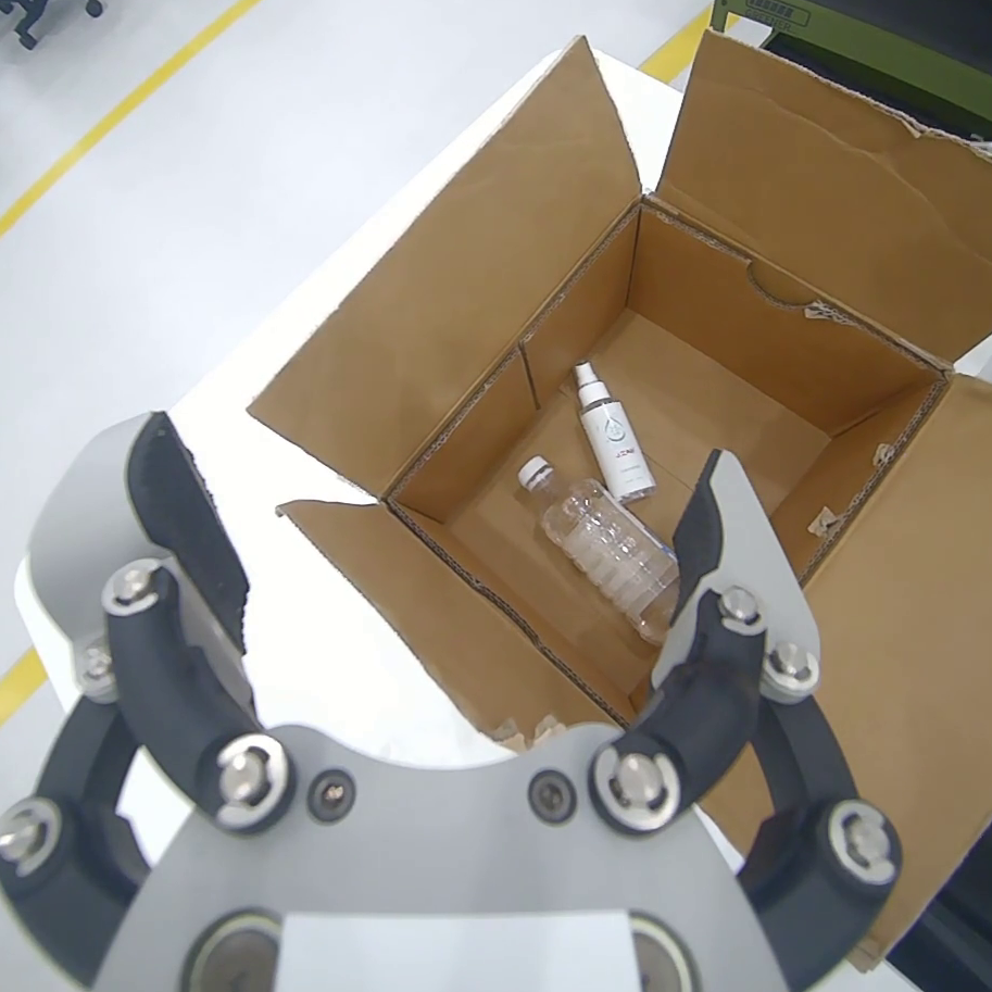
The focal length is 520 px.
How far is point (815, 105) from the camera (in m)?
0.270
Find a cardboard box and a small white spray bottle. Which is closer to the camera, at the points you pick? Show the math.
Cardboard box: pixel (783, 306), depth ≈ 36.6 cm
Small white spray bottle: pixel (628, 478), depth ≈ 44.8 cm
Comparison: 36.6 < 44.8
Closer: cardboard box
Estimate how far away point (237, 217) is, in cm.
155.8
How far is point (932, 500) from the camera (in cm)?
27.6
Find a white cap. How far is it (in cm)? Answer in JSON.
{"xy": [590, 390], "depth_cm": 48.2}
